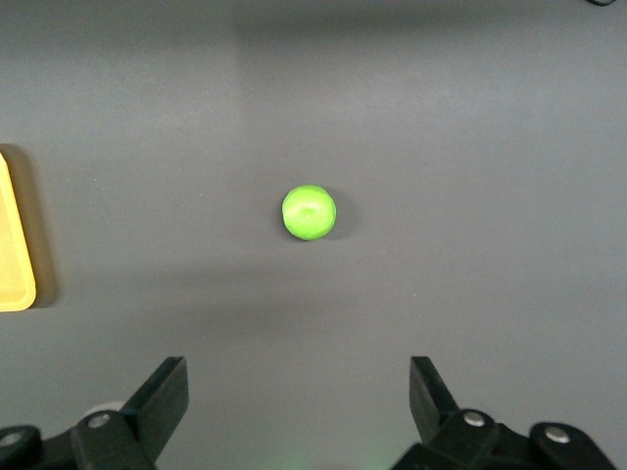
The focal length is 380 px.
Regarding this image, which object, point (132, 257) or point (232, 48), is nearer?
point (232, 48)

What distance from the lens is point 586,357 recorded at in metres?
0.620

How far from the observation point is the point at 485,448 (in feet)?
0.306

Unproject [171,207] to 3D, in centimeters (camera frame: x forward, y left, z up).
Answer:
(58.6, 22.3, 4.6)

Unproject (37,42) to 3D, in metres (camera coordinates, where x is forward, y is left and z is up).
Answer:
(0.540, 0.400, 0.279)

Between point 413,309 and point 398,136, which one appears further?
point 413,309

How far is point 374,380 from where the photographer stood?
639 millimetres

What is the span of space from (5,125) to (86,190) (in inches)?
5.83

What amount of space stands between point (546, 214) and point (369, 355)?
354 mm

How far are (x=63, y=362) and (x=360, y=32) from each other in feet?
2.360

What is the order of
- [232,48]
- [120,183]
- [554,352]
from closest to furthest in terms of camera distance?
1. [232,48]
2. [120,183]
3. [554,352]

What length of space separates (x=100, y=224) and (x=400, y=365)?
537mm

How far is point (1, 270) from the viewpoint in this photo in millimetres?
610

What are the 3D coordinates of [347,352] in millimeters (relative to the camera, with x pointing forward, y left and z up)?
(630, -52, -192)

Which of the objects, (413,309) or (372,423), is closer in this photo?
(413,309)

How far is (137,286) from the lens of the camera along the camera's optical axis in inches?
24.23

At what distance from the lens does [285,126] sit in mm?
556

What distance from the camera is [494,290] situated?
0.600 metres

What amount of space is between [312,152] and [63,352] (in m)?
0.544

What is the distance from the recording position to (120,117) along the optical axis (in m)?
0.559

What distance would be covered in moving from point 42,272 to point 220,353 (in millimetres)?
320

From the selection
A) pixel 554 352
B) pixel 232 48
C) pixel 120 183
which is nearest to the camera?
pixel 232 48

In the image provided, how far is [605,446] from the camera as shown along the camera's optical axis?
0.654 meters
